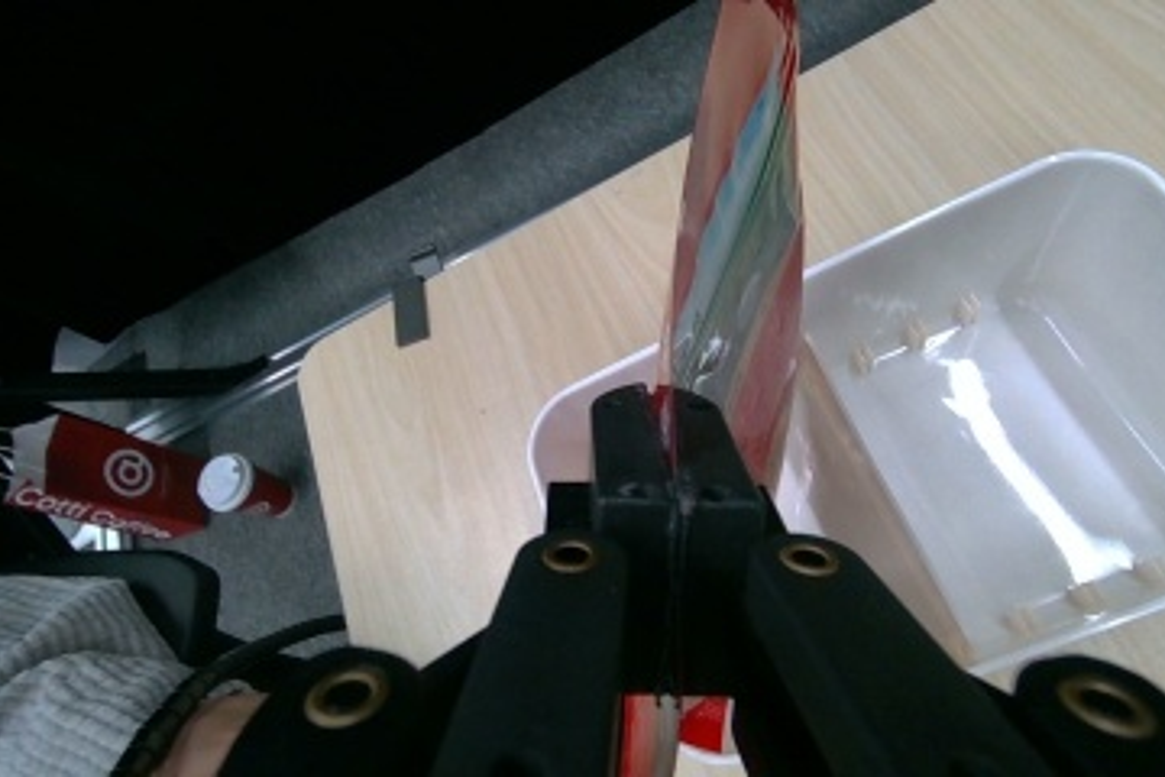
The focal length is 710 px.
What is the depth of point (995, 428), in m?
0.30
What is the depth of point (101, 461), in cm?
111.0
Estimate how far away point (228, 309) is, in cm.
138.5
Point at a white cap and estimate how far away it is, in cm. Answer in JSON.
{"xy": [228, 474], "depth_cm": 111.1}
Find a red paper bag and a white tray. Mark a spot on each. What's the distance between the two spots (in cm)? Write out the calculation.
Red paper bag: at (95, 477), depth ~ 109.3 cm
White tray: at (1024, 454), depth ~ 29.5 cm
Gap in the image plane ~ 95.0 cm
Depth gap = 109.3 - 29.5 = 79.8 cm
Distance = sqrt(gap in the image plane**2 + depth gap**2) = sqrt(95.0**2 + 79.8**2) = 124.1 cm
